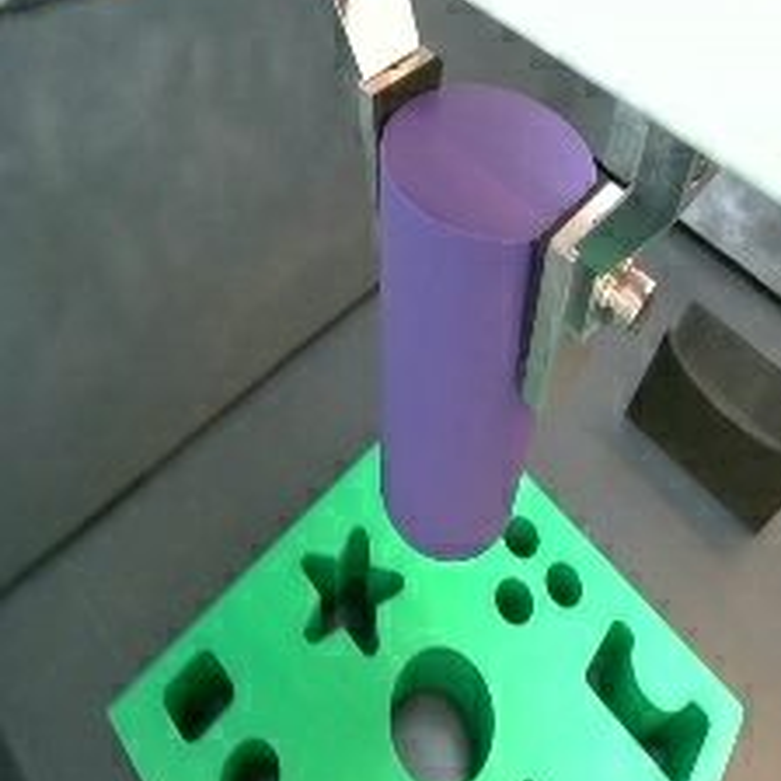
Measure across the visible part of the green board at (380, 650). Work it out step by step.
True size: about 27.8 cm
Endpoints: (169, 650), (688, 650)
Apparent size = 688 - 169 = 519 px
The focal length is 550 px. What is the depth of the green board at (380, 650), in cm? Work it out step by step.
Depth = focal length * true size / apparent size = 550 * 27.8 / 519 = 29.5 cm
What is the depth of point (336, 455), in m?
0.395
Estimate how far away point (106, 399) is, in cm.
34.3
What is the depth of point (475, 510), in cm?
17.2
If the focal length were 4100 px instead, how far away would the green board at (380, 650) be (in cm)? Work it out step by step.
Depth = focal length * true size / apparent size = 4100 * 27.8 / 519 = 219.6 cm
